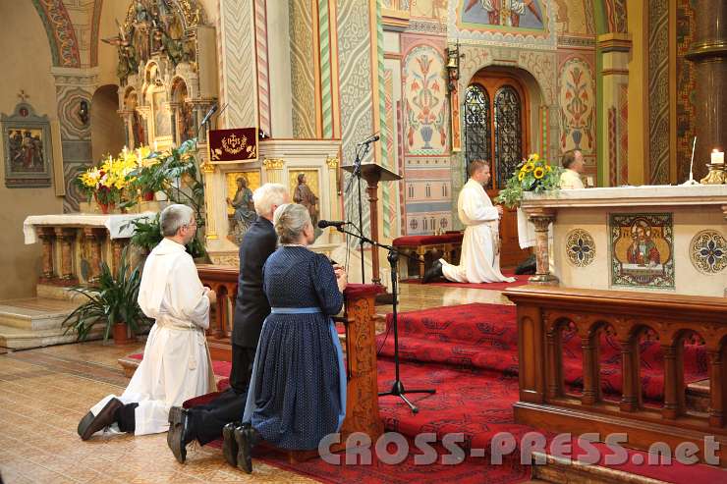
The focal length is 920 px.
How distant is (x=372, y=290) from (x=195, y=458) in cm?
149

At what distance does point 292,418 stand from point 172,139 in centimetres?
831

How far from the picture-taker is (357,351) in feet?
18.3

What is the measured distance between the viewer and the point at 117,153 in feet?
50.1

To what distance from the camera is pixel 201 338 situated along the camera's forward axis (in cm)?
625

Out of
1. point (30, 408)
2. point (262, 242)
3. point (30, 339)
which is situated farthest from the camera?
point (30, 339)

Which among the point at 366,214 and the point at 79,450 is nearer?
the point at 79,450

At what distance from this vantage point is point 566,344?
6.38m

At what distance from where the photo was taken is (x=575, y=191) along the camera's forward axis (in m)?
8.03

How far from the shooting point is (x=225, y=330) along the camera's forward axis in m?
8.20

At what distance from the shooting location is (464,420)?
549cm

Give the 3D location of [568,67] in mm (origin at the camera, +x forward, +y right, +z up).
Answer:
(14305, 3190, 2723)

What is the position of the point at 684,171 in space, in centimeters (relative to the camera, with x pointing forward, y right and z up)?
(1403, 490, 108)

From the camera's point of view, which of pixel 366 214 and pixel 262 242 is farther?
pixel 366 214

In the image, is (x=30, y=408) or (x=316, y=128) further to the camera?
(x=316, y=128)

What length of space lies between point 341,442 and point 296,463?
0.30 metres

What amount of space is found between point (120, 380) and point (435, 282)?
14.9ft

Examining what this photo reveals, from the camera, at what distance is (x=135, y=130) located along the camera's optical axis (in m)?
13.9

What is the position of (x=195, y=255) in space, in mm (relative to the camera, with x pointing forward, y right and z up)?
(10445, -1905, -156)

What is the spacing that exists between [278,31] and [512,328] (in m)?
5.82

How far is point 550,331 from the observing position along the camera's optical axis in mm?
5180

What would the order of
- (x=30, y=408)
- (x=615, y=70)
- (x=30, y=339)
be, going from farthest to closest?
(x=615, y=70)
(x=30, y=339)
(x=30, y=408)

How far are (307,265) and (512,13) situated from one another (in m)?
9.55
